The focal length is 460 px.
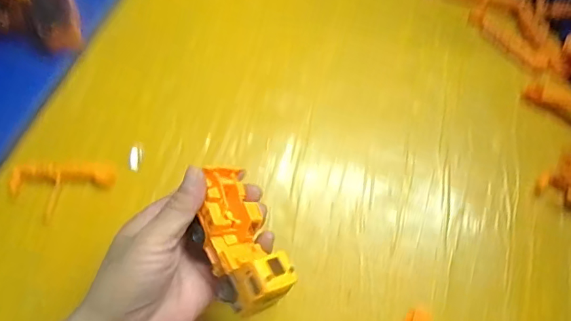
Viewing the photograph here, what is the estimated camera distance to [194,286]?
333mm

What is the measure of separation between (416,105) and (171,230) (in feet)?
0.949

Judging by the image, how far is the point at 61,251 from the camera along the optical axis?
0.420 metres

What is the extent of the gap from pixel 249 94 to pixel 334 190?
13.9 cm

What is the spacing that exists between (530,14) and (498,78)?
3.46 inches

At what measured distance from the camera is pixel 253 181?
0.440 m

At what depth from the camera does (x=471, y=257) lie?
0.412 metres

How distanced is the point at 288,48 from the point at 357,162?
0.153m

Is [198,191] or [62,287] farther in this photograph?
[62,287]

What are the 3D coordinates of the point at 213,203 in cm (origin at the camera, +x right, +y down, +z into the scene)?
(-5.1, 3.0, 32.4)

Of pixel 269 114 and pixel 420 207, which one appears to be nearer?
pixel 420 207

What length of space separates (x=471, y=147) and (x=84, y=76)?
1.350ft

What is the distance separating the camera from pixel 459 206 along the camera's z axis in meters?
0.429

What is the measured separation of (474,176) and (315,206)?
156 millimetres

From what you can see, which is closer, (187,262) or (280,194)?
(187,262)

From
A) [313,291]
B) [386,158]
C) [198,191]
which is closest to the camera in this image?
[198,191]

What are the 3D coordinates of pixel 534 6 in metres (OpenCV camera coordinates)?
(0.272, -0.169, 0.499)

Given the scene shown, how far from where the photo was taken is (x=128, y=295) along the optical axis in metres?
0.296

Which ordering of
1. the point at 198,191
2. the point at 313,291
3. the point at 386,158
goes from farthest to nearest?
the point at 386,158 > the point at 313,291 > the point at 198,191

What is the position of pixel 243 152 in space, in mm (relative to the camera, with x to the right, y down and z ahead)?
(-42, -8, 456)

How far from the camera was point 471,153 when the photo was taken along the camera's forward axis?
0.452 metres

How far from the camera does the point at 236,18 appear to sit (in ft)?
1.694

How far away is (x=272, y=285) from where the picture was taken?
293 mm
